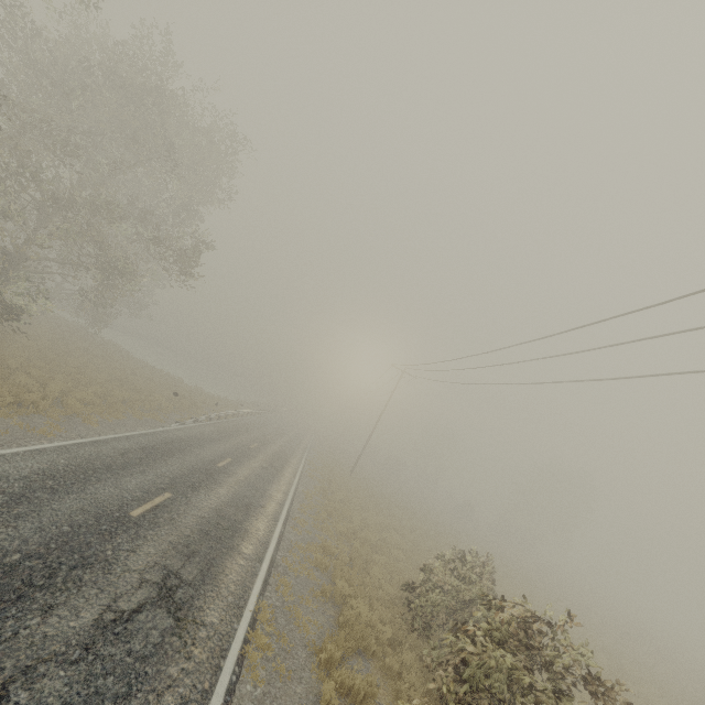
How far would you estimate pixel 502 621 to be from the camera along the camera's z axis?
24.1 feet

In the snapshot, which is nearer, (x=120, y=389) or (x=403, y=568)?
(x=403, y=568)

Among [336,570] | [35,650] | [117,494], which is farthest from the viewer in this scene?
[336,570]

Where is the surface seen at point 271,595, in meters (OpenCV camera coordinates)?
(-2.09, 6.28, 9.12)

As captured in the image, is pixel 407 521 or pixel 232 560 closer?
pixel 232 560

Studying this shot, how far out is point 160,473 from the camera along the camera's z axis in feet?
40.0

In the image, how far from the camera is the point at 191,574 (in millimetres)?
7914

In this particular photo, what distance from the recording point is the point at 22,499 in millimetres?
7422

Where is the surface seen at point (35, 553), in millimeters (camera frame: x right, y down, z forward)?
(-5591, 3549, 6223)

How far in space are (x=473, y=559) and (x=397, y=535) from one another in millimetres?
7907

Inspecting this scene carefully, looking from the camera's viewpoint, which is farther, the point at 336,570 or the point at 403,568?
the point at 403,568

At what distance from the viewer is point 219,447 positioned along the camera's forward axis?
1936cm

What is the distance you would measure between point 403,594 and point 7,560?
1220 cm

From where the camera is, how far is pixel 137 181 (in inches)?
931

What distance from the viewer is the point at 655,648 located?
90.3 feet

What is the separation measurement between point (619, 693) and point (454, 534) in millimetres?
27321

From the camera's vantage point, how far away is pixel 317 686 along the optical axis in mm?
7020

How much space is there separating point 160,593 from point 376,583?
8.60 meters

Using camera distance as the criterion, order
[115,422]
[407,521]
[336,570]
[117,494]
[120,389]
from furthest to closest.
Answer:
1. [407,521]
2. [120,389]
3. [115,422]
4. [336,570]
5. [117,494]

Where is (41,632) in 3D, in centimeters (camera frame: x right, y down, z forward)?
(-439, 395, 497)
